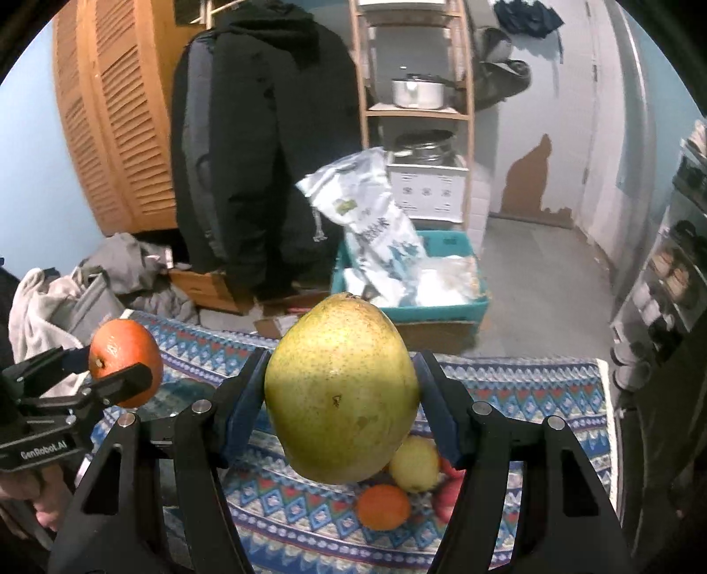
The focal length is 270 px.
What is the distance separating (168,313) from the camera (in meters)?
0.943

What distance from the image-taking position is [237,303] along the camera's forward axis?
102.2cm

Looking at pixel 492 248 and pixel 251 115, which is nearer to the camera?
pixel 251 115

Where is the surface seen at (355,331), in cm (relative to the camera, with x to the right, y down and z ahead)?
(0.5, 1.7, 10.0)

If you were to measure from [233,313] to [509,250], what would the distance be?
53.94 inches

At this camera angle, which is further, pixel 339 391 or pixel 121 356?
pixel 121 356

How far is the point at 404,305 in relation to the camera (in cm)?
60.2

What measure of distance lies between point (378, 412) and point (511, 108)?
5.339 feet

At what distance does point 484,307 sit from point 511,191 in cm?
123.7

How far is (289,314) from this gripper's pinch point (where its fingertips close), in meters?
0.776

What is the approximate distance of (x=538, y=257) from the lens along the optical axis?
45.80 inches

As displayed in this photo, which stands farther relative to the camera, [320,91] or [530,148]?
[530,148]

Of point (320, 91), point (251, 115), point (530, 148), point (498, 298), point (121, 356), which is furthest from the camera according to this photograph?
point (530, 148)

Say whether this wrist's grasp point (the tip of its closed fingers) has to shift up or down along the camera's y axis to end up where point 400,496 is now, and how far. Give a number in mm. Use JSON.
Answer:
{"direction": "down", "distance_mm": 221}

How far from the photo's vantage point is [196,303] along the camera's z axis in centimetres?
108.8

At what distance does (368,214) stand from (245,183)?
0.956 feet

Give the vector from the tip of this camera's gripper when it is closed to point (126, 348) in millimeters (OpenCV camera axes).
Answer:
(-139, 3, 2)

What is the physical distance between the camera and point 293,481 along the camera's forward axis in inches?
12.02

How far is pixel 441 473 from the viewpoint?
285mm

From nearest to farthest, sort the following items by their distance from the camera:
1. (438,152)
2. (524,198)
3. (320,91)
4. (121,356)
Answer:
(121,356) < (320,91) < (438,152) < (524,198)

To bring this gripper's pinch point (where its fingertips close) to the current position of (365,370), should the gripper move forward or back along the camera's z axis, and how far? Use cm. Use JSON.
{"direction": "back", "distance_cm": 3.8}

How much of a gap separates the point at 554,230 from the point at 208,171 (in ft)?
6.046

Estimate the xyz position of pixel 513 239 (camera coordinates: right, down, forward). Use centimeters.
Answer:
(95.4, -25.7, 129.1)

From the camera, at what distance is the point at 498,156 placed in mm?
1230

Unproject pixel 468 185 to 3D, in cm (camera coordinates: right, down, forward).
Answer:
(34.2, -27.3, 64.8)

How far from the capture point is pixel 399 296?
0.619 m
